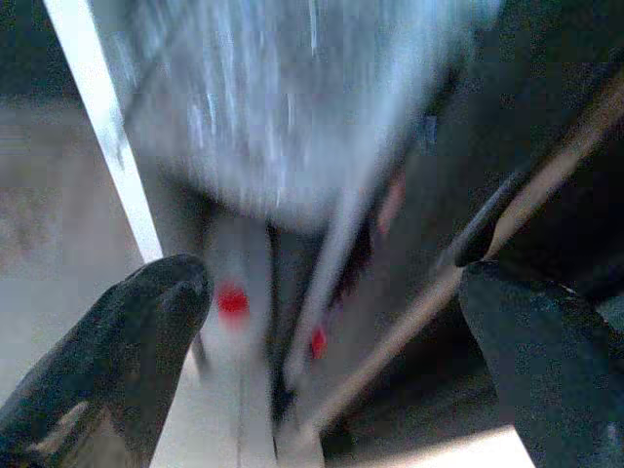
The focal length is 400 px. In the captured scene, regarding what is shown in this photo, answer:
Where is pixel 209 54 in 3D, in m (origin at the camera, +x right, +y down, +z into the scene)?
(-0.052, -0.089, 0.199)

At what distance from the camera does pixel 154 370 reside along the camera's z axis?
7.2 centimetres

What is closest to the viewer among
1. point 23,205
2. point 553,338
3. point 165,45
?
point 553,338

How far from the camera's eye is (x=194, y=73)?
0.688ft

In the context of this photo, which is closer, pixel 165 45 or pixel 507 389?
pixel 507 389

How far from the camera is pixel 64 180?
904 mm

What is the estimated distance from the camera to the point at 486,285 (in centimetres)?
9.0

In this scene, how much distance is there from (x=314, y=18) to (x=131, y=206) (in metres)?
0.241

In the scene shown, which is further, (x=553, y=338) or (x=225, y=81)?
(x=225, y=81)

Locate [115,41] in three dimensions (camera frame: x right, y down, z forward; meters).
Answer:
(-0.110, -0.106, 0.221)

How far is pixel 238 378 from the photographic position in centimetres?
72.3

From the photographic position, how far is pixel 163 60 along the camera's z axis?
0.693 ft

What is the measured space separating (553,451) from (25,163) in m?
1.120

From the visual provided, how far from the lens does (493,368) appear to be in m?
0.088

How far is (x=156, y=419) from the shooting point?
7.5 cm

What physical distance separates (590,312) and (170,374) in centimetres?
8.0

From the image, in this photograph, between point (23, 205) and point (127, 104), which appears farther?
point (23, 205)

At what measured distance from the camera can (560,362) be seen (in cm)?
6.8

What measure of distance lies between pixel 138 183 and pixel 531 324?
30.7 centimetres

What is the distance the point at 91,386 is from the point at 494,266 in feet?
0.273

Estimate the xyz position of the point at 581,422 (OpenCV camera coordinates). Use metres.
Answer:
(0.044, 0.031, 0.064)

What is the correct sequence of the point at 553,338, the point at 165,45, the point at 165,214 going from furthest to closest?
the point at 165,214, the point at 165,45, the point at 553,338
